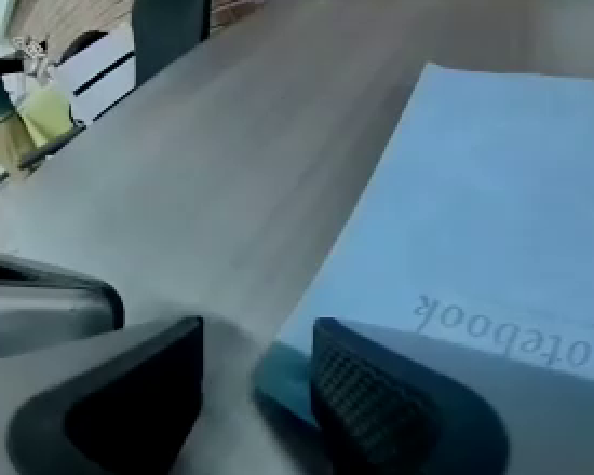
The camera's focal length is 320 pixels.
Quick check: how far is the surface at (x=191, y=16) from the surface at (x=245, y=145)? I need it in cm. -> Estimated: 57.3cm.
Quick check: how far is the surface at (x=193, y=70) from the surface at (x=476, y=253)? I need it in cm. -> Estimated: 49.2cm.
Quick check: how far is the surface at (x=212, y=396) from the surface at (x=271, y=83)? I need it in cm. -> Estimated: 29.2cm.
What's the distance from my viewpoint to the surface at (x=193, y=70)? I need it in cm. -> Maybe 46.0cm.
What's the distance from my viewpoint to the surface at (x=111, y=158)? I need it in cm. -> Approximately 34.4cm.
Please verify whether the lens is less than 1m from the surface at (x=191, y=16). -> Yes.
